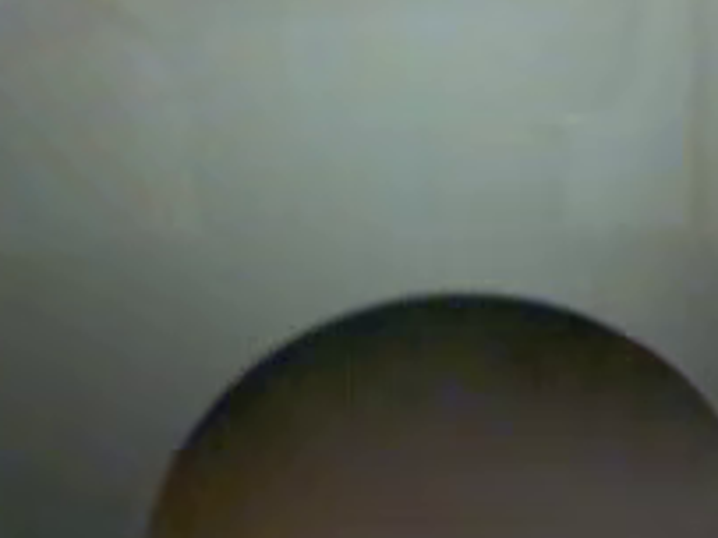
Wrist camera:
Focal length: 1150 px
> depth of the spot at 673,267
[A] 327 mm [B] 78 mm [C] 160 mm [D] 38 mm
[B] 78 mm
> What is the distance between the spot at 426,316 and the spot at 574,274, measured point to point?
11 mm
> The spot at 277,228 — depth?
[A] 40 mm [B] 78 mm [C] 152 mm
[B] 78 mm
